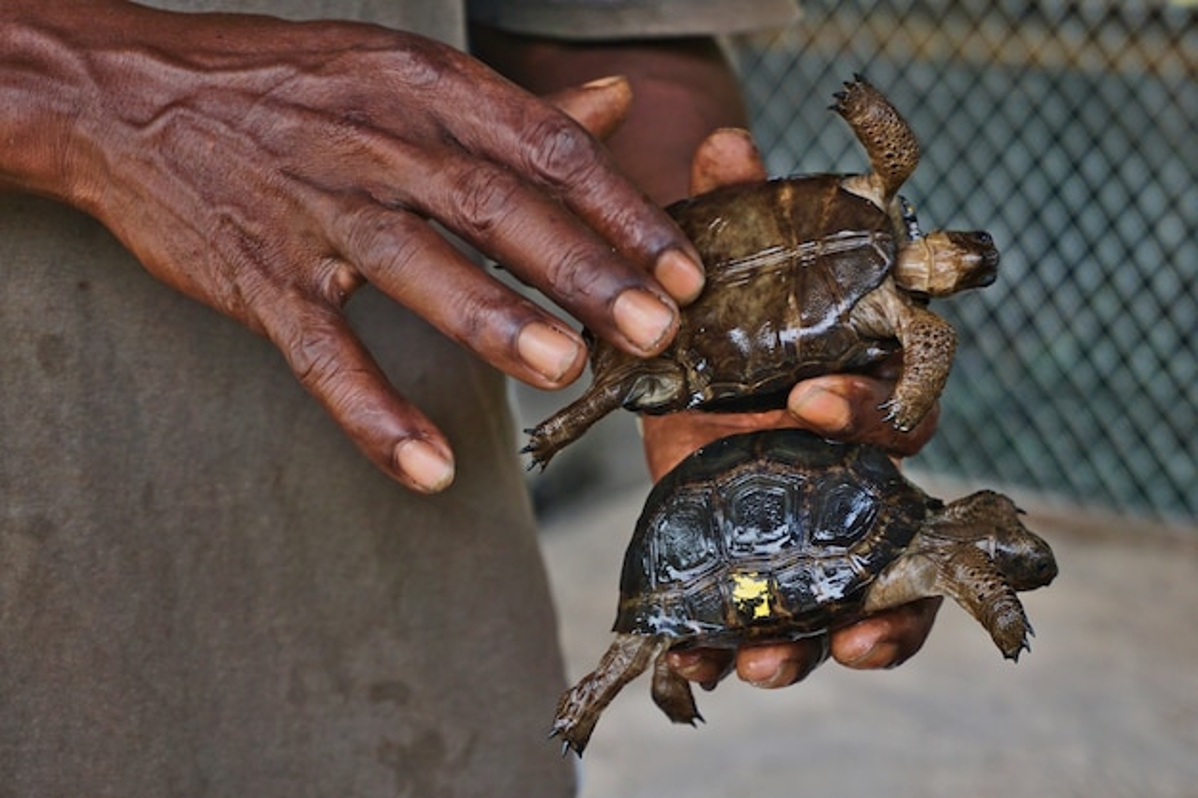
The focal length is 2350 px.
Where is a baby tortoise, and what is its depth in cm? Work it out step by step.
Location: (798, 559)
Opposite edges: (622, 598), (1017, 513)
Size in pixels = √((1017 − 622)² + (598 − 513)²) = 404 px
Real size ≈ 11.5 cm
Distance from the camera = focal length × real size / size in pixels = 2350 × 11.5 / 404 = 66.9 cm
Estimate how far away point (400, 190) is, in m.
0.60
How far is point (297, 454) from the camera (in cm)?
70.3
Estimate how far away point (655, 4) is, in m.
0.76
